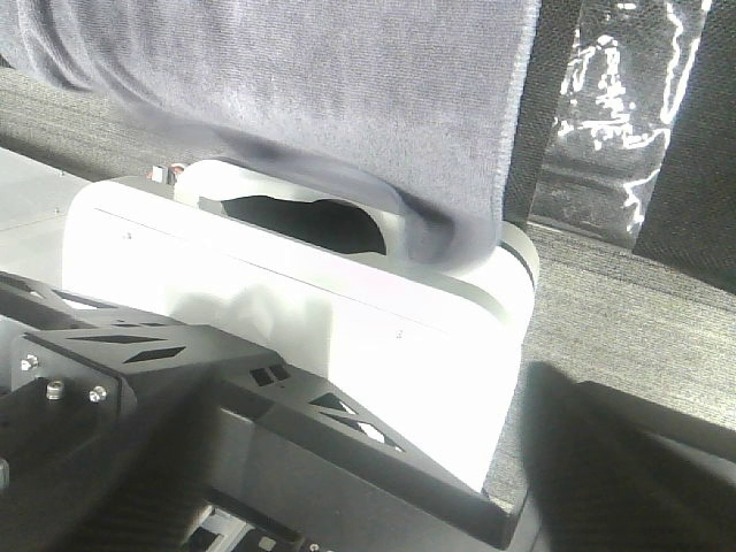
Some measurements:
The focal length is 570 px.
(1) Can you tell me the distance from the gripper's fingers to the towel at pixel (289, 81)?
[A] 12 inches [B] 5 inches [C] 3 inches [D] 8 inches
Solution: D
